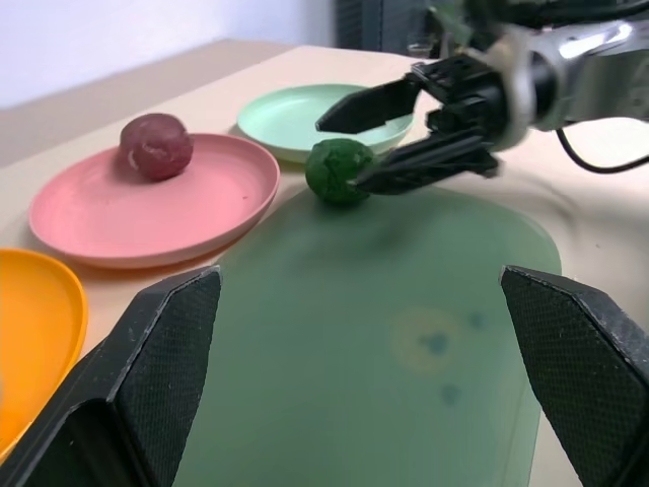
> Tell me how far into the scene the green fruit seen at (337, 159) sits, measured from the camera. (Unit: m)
0.307 m.
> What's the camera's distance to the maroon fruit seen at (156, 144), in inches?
13.7 in.
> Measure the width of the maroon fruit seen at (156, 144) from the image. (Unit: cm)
6.2 cm.
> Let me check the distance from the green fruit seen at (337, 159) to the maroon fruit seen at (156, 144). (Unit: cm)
16.3 cm.
